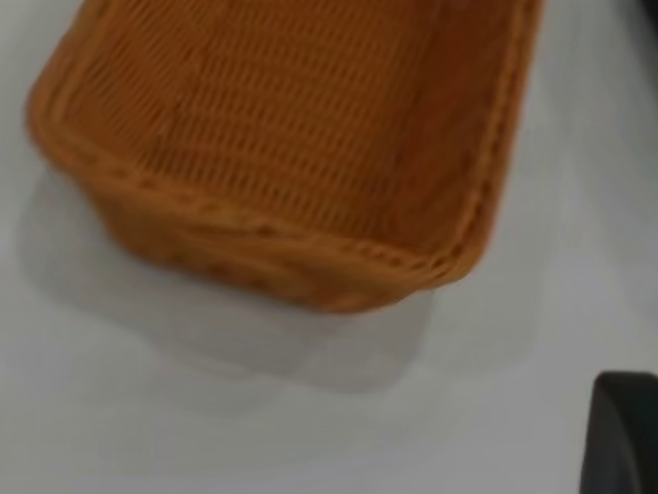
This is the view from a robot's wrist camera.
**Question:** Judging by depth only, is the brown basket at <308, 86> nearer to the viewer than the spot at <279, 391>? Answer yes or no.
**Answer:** no

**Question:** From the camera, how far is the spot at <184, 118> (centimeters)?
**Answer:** 51.0cm

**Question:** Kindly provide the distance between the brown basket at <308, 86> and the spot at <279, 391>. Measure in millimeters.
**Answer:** 178mm

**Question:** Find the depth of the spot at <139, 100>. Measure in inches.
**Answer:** 18.9in

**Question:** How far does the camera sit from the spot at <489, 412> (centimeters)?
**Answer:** 46.7cm

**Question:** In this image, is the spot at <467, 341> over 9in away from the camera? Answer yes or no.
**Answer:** yes

